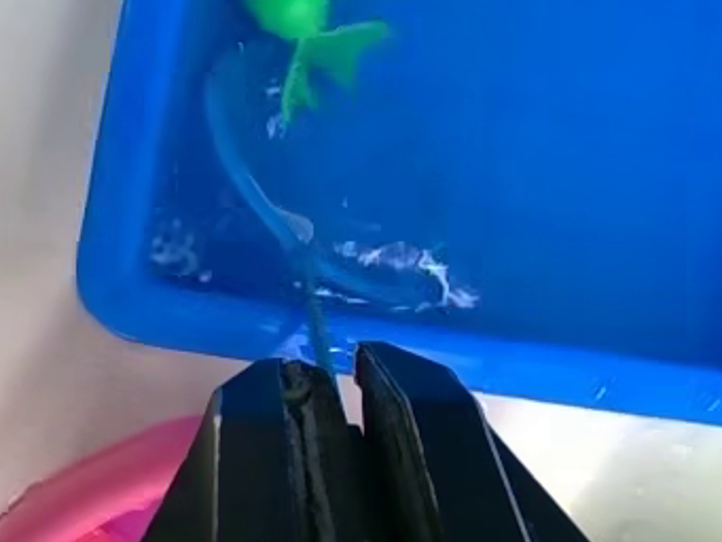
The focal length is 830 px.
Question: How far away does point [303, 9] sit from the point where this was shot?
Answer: about 18.9 cm

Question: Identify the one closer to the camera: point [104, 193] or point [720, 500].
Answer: point [104, 193]

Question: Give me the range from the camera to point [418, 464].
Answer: about 6.7 cm

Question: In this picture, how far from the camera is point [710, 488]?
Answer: about 23.3 cm

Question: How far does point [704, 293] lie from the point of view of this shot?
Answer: about 21.9 cm

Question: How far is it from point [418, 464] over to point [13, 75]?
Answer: about 17.6 cm

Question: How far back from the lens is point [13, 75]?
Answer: about 20.3 cm

